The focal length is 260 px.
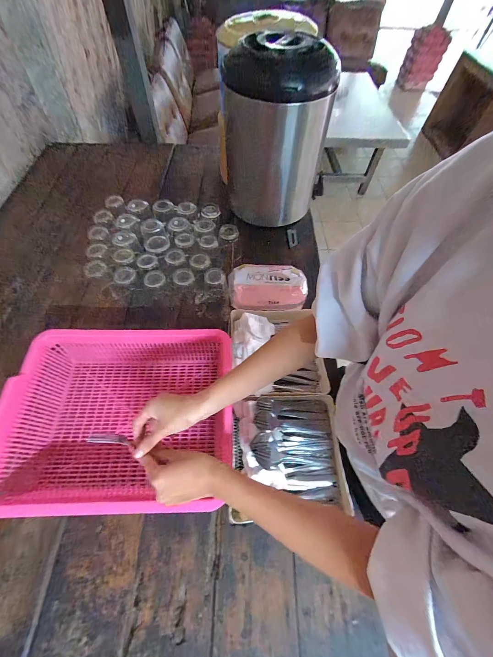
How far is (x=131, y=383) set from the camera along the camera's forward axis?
590 millimetres

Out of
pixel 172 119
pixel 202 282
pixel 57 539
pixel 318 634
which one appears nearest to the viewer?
pixel 318 634

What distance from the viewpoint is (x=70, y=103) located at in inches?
49.42

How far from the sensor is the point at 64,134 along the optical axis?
3.914 feet

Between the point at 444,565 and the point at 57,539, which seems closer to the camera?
the point at 444,565

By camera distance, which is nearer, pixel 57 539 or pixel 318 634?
pixel 318 634

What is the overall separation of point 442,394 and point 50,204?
1.43 meters

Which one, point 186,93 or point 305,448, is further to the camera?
point 186,93

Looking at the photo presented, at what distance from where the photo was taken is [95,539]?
0.47m

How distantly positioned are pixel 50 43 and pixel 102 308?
4.117ft

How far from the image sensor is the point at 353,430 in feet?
1.33

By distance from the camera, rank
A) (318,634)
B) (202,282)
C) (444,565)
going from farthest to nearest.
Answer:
1. (202,282)
2. (318,634)
3. (444,565)

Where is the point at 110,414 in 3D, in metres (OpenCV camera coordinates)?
(-0.285, 0.180, 0.546)

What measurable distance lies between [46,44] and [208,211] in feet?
3.52

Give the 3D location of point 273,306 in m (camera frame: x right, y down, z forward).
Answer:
(0.070, -0.057, 0.678)

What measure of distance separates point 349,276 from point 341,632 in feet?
1.82

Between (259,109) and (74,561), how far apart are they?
0.90 metres

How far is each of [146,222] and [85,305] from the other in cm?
29.1

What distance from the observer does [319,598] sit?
430 millimetres

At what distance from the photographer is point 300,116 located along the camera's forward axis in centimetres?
54.3

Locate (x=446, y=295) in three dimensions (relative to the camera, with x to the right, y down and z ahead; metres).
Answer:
(0.161, -0.027, 0.209)

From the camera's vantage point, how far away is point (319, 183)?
0.78 meters

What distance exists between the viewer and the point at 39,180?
104.3 centimetres
